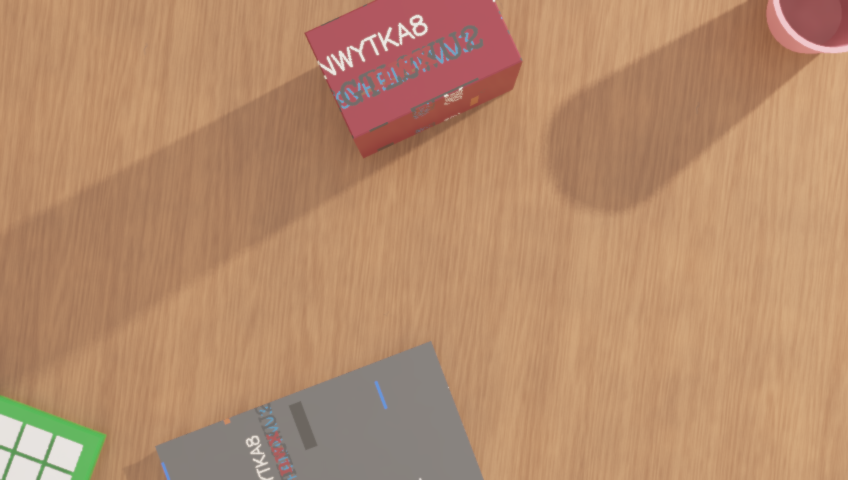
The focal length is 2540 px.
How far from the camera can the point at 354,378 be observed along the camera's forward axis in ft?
4.88

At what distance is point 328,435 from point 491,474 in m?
0.10

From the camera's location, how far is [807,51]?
4.757 ft

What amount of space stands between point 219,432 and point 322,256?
0.12 meters

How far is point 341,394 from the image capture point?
58.52 inches

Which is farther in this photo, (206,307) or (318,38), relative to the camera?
(206,307)

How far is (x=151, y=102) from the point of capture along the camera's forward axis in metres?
1.50

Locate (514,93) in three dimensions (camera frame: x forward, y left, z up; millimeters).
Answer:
(1504, -54, 87)

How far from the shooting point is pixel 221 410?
150.0cm

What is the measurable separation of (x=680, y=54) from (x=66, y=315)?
0.39m

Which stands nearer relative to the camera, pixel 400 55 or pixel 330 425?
pixel 400 55

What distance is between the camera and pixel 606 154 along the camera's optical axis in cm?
150.3

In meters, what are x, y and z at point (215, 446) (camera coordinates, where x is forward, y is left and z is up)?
(1.486, 0.122, -0.121)

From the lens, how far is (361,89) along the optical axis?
4.348ft

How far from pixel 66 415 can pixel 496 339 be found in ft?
0.84

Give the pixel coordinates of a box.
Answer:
(413, 65)

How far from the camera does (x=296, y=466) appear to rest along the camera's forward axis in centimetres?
148.6
